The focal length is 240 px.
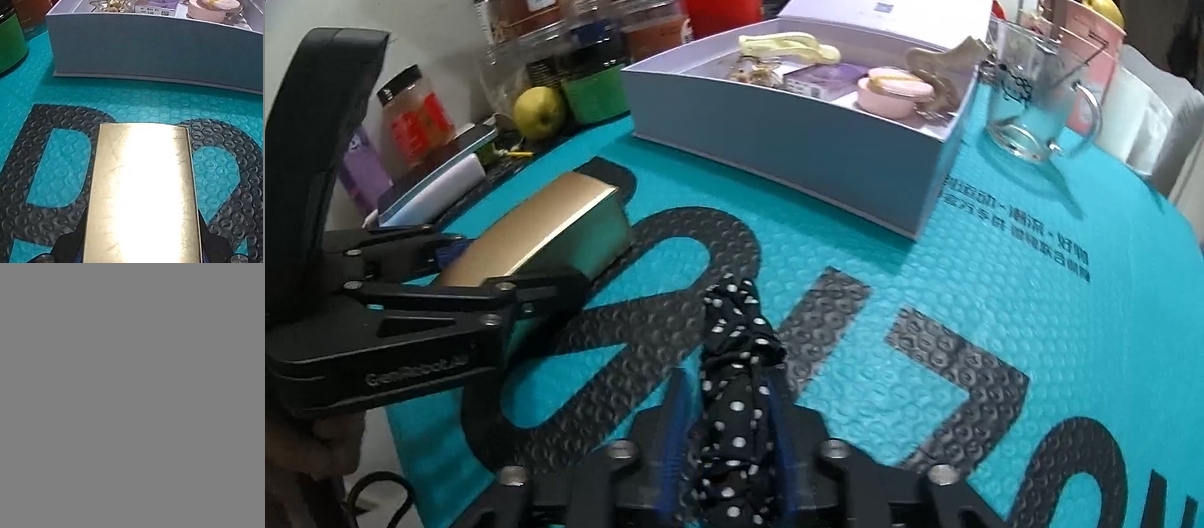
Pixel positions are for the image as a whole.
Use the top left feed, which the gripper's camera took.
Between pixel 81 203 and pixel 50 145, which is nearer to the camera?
pixel 81 203

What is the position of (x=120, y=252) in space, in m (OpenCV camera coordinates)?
(-0.004, 0.043, 0.080)

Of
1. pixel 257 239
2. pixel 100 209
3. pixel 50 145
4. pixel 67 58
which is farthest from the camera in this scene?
pixel 67 58

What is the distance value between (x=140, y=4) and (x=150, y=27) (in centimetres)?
13.7

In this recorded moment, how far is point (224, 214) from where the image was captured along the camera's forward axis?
0.414 ft

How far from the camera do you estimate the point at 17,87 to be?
19.5cm

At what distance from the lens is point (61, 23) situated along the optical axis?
16.4 centimetres

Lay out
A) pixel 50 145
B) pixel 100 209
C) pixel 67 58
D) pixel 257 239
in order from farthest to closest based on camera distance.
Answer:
pixel 67 58
pixel 50 145
pixel 257 239
pixel 100 209

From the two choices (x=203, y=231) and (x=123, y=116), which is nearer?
(x=203, y=231)

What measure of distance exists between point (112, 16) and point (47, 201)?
129mm

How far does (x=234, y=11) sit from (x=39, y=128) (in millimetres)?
257

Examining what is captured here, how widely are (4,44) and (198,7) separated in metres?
0.220

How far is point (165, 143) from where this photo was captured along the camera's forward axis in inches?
4.40

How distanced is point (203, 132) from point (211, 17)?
0.593 feet

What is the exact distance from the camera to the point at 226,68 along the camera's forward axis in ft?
0.594

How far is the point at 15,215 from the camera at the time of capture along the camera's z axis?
12.2cm

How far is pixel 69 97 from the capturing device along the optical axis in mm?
185

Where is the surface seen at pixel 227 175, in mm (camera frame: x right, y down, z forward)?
(61, 27, 143)

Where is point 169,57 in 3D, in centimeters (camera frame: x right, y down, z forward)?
(2.9, -5.7, 18.0)

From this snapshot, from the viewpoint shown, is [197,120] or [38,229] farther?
[197,120]

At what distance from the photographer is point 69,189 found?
13.5 cm

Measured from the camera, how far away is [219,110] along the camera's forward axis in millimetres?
179

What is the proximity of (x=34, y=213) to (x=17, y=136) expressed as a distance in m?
0.063
